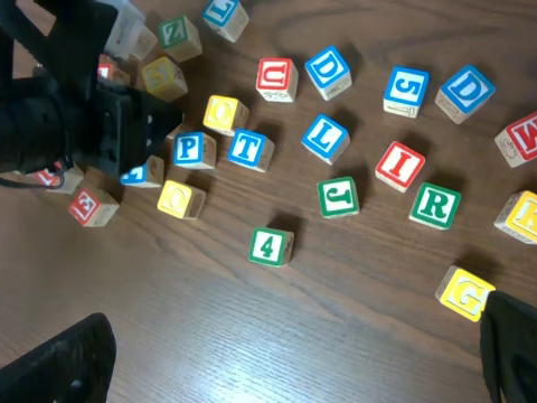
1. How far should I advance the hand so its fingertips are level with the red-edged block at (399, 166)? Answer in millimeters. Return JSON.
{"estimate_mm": 206}
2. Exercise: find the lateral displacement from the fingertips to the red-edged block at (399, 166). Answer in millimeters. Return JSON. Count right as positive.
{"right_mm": 90}
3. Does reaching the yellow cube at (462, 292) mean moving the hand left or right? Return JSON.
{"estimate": "right"}
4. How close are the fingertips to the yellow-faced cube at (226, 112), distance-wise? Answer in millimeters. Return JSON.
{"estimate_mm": 275}
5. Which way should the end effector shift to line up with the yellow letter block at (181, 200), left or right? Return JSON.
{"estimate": "left"}
